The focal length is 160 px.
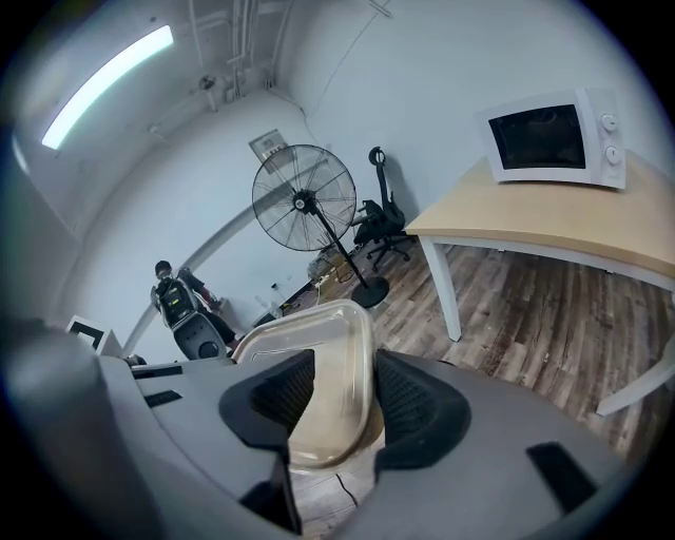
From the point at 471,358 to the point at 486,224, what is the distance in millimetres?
817

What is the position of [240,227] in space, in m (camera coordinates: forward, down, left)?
(2.199, -0.732, 1.485)

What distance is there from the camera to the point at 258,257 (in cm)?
239.5

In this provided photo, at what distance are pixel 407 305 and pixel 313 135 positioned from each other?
3020 mm

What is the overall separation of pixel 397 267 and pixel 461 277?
0.77m

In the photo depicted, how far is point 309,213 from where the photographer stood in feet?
4.34

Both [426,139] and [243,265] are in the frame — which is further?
[243,265]

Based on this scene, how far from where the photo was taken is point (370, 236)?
188.0cm

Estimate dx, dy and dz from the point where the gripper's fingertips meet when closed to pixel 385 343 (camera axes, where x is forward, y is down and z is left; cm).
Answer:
(104.4, 46.1, -36.1)

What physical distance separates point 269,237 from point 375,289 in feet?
5.92

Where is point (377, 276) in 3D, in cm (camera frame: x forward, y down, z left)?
(188.9, 1.8, -45.4)

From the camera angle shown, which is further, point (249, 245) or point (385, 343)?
point (249, 245)

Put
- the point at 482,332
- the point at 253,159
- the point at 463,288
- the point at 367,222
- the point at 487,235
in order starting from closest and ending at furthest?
1. the point at 487,235
2. the point at 482,332
3. the point at 463,288
4. the point at 367,222
5. the point at 253,159

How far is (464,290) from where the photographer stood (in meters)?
1.09

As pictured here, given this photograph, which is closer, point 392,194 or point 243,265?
point 392,194

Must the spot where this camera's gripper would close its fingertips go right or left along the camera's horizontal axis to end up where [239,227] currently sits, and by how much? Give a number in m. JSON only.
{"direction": "left", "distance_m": 1.493}

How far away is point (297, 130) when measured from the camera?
216.6cm

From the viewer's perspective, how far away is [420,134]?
1.19 metres

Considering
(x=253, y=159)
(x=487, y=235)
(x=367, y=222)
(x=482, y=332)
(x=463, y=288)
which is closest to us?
(x=487, y=235)

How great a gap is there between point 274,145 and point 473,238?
2968 mm

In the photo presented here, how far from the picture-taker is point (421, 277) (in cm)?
150.1

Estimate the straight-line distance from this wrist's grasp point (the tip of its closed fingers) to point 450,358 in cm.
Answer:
105.7

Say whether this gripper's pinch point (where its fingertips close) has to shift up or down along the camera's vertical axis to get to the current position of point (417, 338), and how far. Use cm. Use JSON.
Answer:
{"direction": "down", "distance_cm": 38.8}

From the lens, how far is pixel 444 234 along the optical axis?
0.43 m

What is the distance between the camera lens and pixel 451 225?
0.41 meters

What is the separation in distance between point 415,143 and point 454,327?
172.8 centimetres

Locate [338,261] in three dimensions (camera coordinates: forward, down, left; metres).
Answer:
(2.582, -0.229, 0.011)
